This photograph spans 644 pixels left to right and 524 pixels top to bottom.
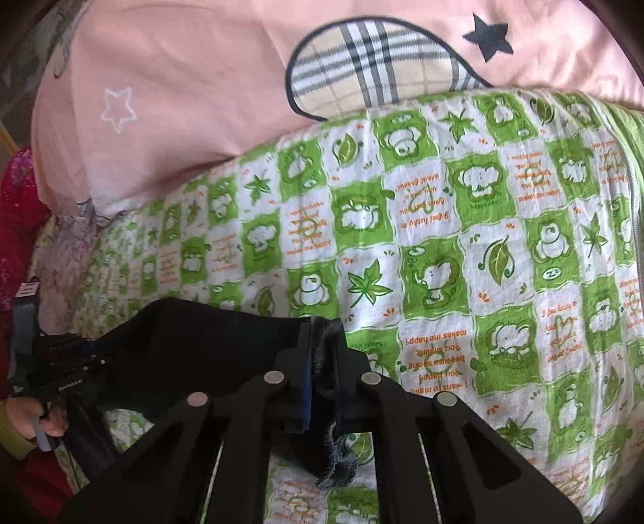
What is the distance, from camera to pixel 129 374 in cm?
17.6

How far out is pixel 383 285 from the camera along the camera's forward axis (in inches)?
5.33

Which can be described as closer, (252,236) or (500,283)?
(500,283)

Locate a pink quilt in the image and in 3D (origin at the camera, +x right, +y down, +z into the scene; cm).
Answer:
[201,81], at (-10.4, -16.3, 15.4)

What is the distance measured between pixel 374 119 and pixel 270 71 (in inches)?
3.63

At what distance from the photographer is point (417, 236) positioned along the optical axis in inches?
5.24

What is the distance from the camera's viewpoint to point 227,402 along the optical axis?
69 mm

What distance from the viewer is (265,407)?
0.209ft

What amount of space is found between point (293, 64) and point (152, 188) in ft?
0.777

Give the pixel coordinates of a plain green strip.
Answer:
[632, 133]

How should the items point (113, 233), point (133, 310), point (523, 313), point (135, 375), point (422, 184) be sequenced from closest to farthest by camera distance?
1. point (523, 313)
2. point (422, 184)
3. point (135, 375)
4. point (133, 310)
5. point (113, 233)

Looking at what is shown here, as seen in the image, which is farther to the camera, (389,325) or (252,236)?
(252,236)

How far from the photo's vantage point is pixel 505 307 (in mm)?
99

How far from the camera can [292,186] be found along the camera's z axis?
17.5cm

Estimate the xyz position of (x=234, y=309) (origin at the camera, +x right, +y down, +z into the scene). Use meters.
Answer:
(-0.065, 0.034, 0.179)

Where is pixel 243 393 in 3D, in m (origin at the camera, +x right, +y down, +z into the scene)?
(-0.024, 0.040, 0.068)

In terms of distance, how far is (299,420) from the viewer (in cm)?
6.5

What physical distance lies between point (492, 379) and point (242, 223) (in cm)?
19.7

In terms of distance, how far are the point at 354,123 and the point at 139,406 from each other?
309 millimetres
